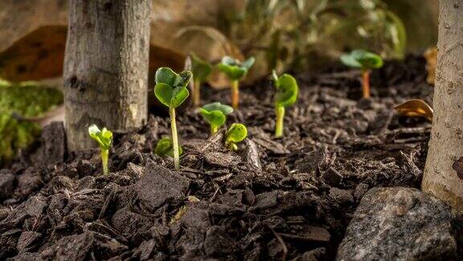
Operator: How long is the green sprout at (x=172, y=99)? A rough figure will do.
Robot: Around 5 centimetres long.
Operator: Which is the more distant of the green sprout at (x=172, y=99) and the reddish stem at (x=366, y=84)?
Robot: Probably the reddish stem.
Operator: Along whichever side is longest, how long is the pair of green leaves at (x=362, y=60)? A rough figure will do.
Robot: I make the pair of green leaves at (x=362, y=60) about 3 centimetres.
Operator: The reddish stem at (x=366, y=84) — real length? A rough figure will do.
Robot: 2 centimetres or so.
